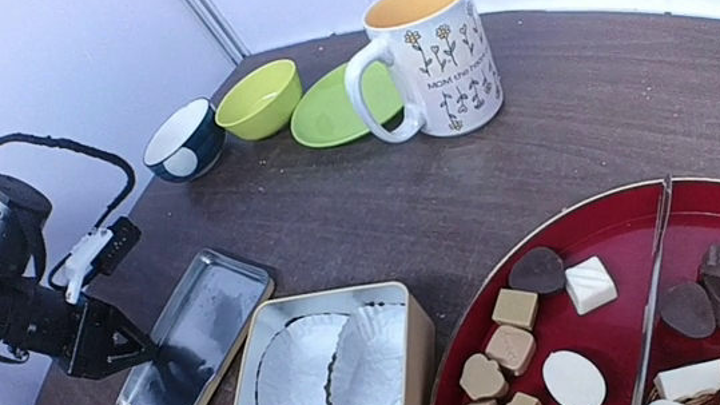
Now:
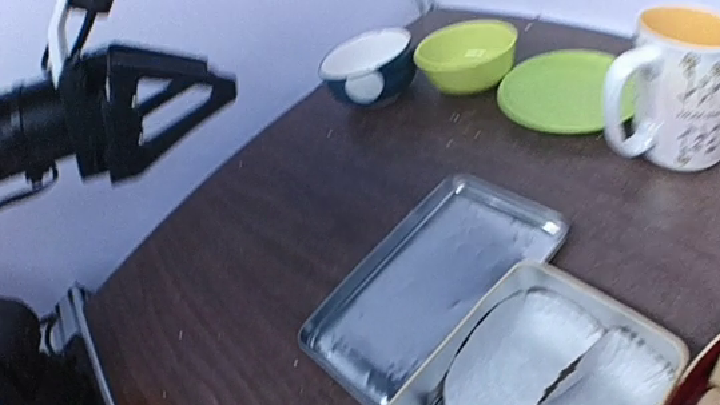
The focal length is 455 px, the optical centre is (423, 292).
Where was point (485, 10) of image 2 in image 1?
[288, 44]
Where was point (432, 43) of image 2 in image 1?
[228, 102]
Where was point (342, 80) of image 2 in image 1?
[162, 166]
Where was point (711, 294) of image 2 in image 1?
[505, 242]
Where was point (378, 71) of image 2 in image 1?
[184, 147]
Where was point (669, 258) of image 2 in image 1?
[459, 222]
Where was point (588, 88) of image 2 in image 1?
[371, 89]
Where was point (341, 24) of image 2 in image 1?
[164, 105]
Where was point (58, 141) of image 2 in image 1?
moved
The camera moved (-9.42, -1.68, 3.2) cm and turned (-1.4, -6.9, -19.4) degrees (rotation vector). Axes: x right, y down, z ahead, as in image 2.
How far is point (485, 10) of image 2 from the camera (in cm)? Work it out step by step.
Match in image 1: (288, 44)
Lens distortion: too large to triangulate
Estimated depth ~ 61.7 cm
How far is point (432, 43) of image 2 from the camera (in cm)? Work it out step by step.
Match in image 1: (228, 102)
Lens distortion: too large to triangulate
Estimated depth ~ 47.4 cm
